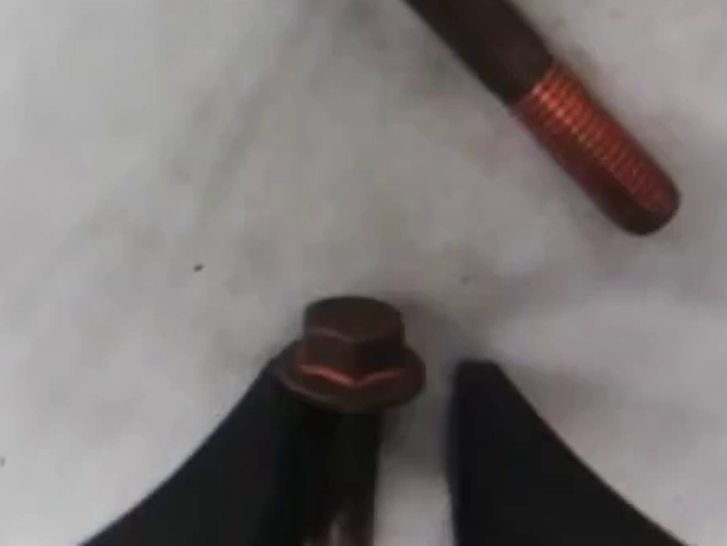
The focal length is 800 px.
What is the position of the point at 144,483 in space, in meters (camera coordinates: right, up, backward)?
(-0.032, -0.031, -0.123)

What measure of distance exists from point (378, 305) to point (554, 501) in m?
0.037

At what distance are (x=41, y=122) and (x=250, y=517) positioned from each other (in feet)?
0.201

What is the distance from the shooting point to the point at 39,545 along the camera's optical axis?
0.126m

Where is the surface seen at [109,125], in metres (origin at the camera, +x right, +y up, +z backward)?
(-0.034, 0.020, -0.107)

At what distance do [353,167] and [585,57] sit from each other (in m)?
0.034

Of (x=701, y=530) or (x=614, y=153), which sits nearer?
(x=614, y=153)

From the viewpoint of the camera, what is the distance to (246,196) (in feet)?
0.360

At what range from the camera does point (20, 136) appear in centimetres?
10.7

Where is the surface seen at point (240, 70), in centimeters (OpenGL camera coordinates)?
(-1.6, 2.7, -10.4)

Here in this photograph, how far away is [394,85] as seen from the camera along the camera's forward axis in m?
0.105

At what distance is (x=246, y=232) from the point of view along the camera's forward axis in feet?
0.365

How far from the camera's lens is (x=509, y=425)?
0.315 ft

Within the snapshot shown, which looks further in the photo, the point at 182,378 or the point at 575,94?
the point at 182,378

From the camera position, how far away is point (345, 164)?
0.355 feet

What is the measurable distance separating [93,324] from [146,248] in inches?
0.54

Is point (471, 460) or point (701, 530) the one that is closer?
point (471, 460)

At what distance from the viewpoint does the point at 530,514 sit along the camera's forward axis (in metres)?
0.079

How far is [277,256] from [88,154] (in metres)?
0.029

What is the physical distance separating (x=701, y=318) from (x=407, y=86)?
2.11 inches

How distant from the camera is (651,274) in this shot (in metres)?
0.113
